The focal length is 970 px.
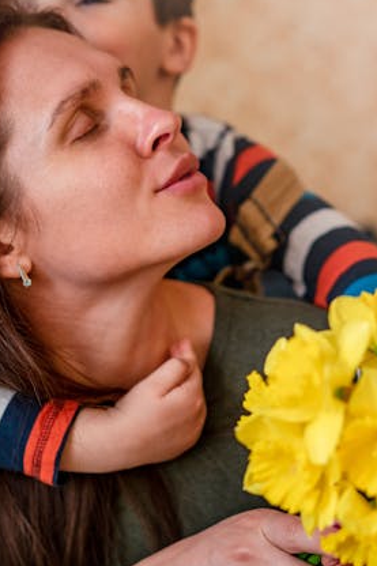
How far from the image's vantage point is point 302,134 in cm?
113

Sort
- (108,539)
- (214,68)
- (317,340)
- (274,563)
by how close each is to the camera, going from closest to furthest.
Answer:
(317,340)
(274,563)
(108,539)
(214,68)

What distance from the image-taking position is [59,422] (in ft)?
2.48

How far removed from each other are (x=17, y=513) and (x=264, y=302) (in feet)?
0.99

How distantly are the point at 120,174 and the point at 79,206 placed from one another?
0.04 m

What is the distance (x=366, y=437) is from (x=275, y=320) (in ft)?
1.31

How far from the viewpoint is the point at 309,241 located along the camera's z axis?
939mm

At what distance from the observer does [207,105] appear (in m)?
1.10

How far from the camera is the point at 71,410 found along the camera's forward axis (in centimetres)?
77

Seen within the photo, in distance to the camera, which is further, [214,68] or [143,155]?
[214,68]

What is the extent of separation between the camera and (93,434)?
0.75m

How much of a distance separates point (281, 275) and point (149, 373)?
229 mm

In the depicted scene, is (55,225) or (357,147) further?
(357,147)

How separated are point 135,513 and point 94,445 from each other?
0.34ft

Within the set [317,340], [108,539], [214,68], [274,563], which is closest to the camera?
[317,340]

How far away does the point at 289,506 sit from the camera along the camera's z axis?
540 millimetres

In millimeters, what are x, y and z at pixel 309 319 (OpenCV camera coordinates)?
(115, 34, 926)

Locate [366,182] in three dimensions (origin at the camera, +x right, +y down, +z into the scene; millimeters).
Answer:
(218, -122, 1185)

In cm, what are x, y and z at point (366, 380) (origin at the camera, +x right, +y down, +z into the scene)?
(9, 5, 52)

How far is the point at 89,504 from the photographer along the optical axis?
0.82m

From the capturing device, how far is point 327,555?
0.67m

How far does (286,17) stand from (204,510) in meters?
0.53

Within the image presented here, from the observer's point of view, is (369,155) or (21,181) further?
(369,155)
